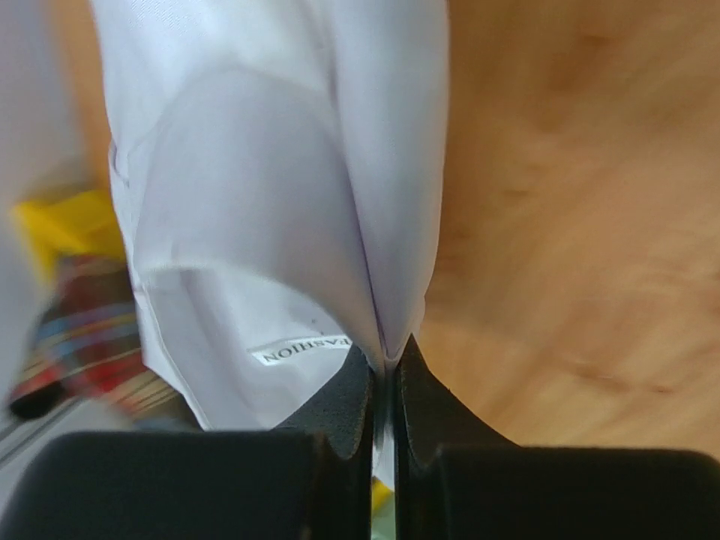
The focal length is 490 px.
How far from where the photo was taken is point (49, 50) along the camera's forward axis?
33.7 centimetres

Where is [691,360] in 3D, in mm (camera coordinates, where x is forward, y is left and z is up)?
(214, -153, -42)

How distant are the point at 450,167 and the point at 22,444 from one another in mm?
580

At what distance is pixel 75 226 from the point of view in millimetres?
378

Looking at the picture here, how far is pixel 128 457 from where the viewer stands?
0.033m

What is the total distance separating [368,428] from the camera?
0.243 ft

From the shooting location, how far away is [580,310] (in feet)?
0.757

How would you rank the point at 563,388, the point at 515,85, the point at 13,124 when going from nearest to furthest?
the point at 515,85, the point at 563,388, the point at 13,124

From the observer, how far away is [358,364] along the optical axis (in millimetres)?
108

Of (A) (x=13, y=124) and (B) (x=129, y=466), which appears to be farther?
(A) (x=13, y=124)

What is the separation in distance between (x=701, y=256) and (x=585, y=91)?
8.1 centimetres

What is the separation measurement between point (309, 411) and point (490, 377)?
0.790 feet

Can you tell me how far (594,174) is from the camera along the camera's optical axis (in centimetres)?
18.7

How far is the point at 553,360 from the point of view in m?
0.262

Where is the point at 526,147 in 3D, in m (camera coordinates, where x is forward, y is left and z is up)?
(0.196, -0.068, 0.050)

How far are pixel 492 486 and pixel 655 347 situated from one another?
23.1 centimetres

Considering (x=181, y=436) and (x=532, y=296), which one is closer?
(x=181, y=436)

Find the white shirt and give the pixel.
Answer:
(265,202)
